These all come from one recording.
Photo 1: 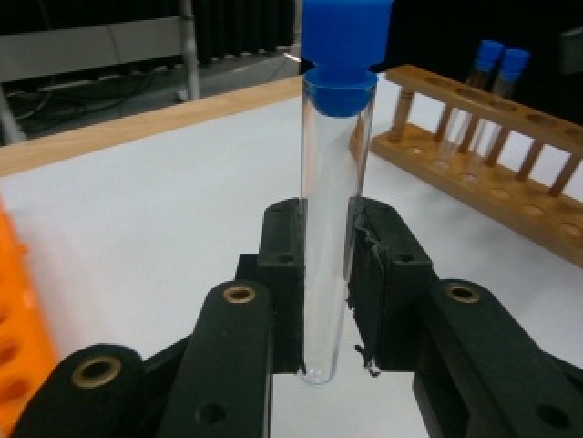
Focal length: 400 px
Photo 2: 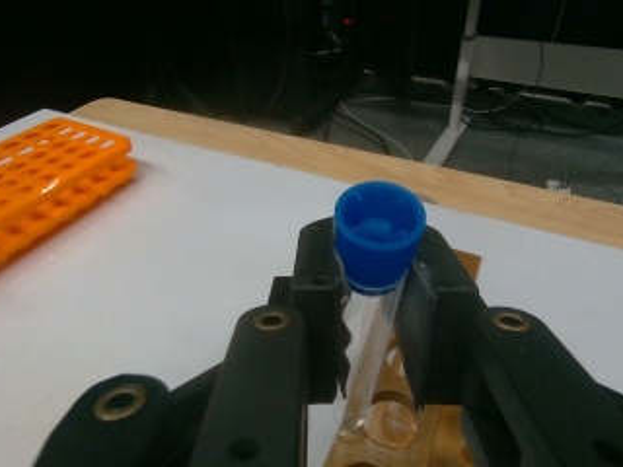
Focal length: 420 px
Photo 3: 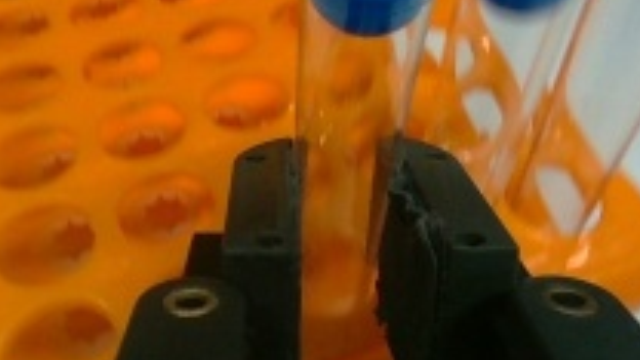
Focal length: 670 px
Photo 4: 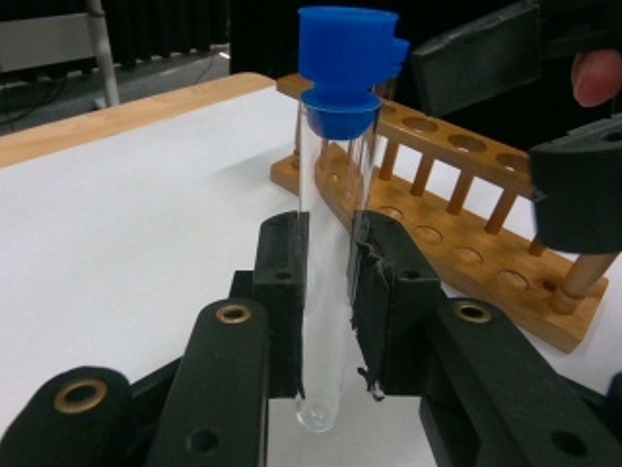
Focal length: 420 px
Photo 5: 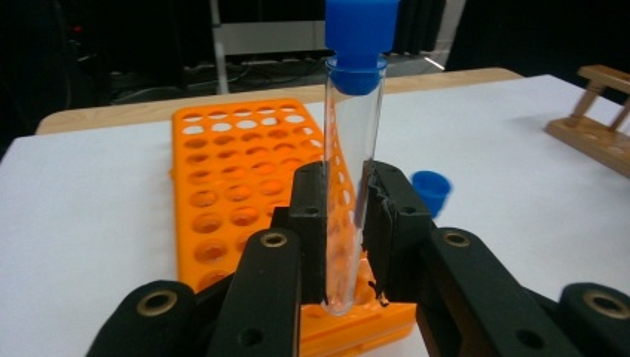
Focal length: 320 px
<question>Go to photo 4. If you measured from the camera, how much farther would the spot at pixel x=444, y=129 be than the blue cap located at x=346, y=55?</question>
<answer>The gap is 0.20 m.</answer>
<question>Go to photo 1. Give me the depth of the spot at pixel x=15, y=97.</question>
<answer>It's about 1.78 m away.</answer>
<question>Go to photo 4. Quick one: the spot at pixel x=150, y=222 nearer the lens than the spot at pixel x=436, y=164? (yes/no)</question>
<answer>Yes.</answer>
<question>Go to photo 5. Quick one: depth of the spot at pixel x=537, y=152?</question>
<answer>0.38 m, roughly.</answer>
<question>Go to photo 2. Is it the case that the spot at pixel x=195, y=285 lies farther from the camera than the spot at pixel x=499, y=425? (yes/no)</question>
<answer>Yes.</answer>
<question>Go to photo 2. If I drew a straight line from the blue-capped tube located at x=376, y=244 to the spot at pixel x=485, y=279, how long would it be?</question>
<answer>Best guess: 0.28 m.</answer>
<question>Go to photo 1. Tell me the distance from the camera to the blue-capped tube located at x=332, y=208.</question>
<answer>Around 0.08 m.</answer>
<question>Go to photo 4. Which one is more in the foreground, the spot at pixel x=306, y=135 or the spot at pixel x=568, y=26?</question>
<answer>Looks like the spot at pixel x=306, y=135.</answer>
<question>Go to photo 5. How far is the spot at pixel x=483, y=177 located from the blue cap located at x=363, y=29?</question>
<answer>Around 0.32 m.</answer>
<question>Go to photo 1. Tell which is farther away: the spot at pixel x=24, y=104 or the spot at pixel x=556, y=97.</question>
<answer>The more distant is the spot at pixel x=24, y=104.</answer>
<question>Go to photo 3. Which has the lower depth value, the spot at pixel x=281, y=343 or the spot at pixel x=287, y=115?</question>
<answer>The spot at pixel x=281, y=343.</answer>
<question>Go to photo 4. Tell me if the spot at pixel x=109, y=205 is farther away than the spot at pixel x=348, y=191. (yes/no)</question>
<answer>Yes.</answer>
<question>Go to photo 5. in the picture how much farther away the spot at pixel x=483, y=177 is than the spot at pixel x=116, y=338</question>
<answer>I'd say 0.28 m.</answer>
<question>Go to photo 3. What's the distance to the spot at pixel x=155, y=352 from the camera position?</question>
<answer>The depth is 0.06 m.</answer>
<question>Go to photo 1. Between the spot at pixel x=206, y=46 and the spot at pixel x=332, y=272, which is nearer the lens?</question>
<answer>Pretty sure it's the spot at pixel x=332, y=272.</answer>
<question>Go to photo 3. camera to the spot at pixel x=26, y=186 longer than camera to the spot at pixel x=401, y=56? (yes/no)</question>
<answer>Yes.</answer>
